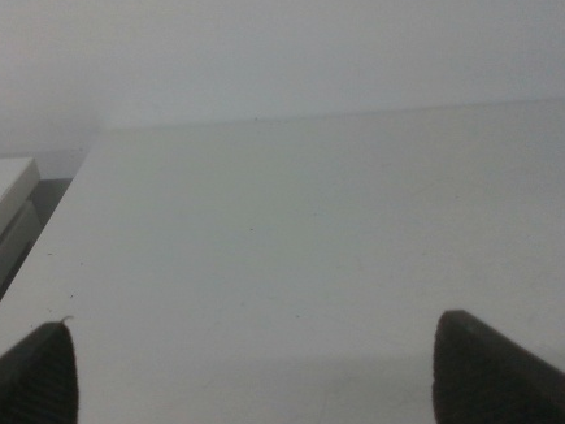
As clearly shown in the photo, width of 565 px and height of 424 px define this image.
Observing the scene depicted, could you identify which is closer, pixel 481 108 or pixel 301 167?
pixel 301 167

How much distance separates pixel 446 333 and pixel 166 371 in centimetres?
25.3

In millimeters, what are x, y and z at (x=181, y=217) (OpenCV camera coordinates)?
(-83, 5, 479)

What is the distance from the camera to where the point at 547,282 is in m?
0.386

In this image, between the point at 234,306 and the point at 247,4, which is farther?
the point at 247,4

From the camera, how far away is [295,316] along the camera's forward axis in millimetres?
370

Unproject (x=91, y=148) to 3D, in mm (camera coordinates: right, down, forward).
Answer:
(-201, -66, 608)

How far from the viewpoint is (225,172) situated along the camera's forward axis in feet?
1.775

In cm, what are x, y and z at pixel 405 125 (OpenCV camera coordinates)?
(12.3, -8.6, 59.9)

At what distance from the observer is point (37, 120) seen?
63.4cm

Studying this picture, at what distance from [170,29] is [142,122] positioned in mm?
109

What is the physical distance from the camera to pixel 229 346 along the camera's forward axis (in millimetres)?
350

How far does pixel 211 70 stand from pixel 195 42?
0.033 meters

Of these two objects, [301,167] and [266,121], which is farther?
[266,121]

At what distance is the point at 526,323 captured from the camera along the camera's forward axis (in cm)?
35.6

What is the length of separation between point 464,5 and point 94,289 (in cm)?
43.1

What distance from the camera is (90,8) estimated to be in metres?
0.570

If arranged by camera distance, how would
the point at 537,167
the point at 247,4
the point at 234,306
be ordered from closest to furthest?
the point at 234,306 < the point at 537,167 < the point at 247,4

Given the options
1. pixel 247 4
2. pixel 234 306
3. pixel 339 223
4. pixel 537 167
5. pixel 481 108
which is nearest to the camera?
pixel 234 306

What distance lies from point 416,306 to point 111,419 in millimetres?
193

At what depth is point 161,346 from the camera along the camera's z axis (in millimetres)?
353

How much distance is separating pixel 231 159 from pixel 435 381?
458 mm

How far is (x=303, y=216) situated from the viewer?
47.0 cm
